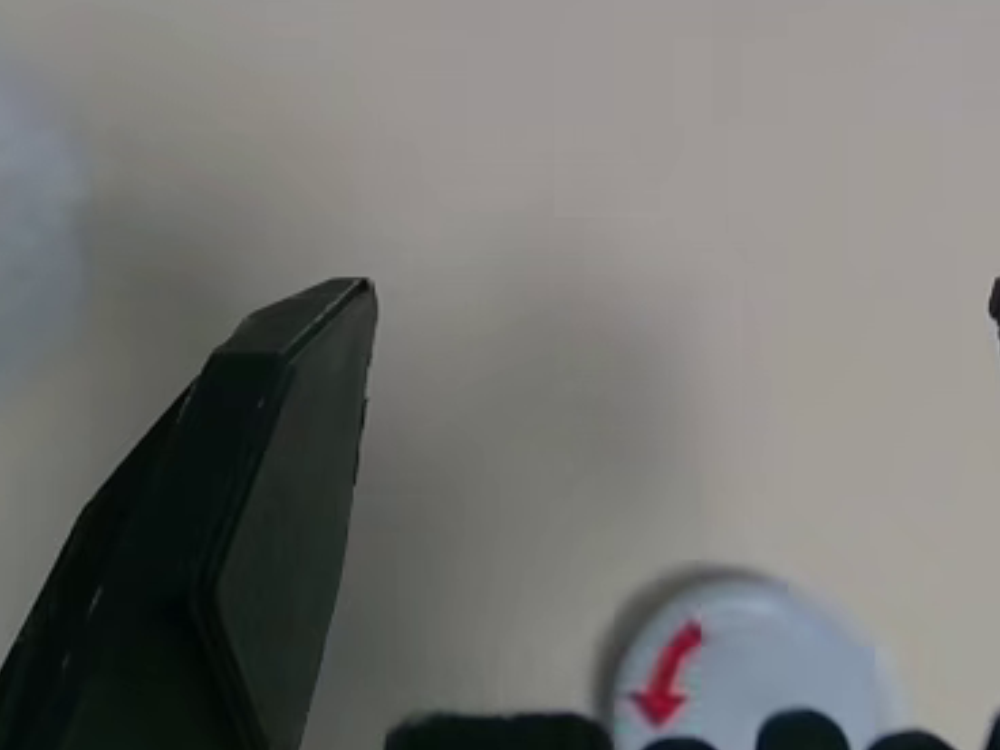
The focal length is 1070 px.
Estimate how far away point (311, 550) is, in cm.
10.3
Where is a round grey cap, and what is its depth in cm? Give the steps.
Position in the image: (740, 672)
Edges: (601, 668), (884, 668)
Size in pixels = 884 - 601 = 283 px
Actual size ≈ 5.0 cm
Depth = focal length × actual size / size in pixels = 1070 × 5.0 / 283 = 18.9 cm
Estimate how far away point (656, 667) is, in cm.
18.4
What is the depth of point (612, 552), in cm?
19.2
